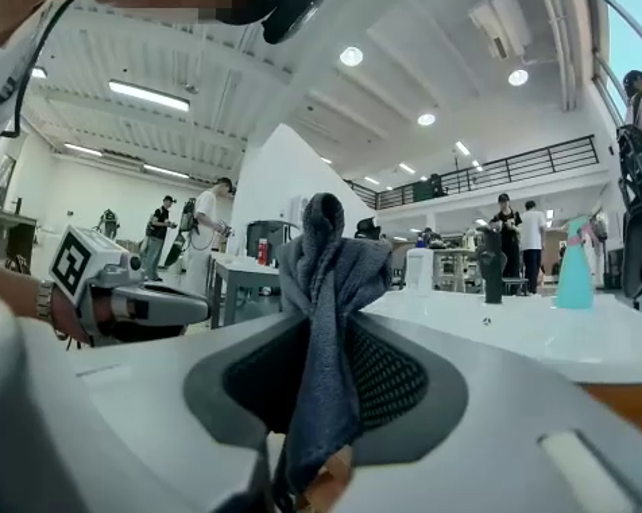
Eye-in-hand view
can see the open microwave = no
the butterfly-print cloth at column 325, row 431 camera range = butterfly-print cloth not found
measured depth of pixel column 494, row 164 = 4.29m
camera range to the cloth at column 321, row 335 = 0.11m
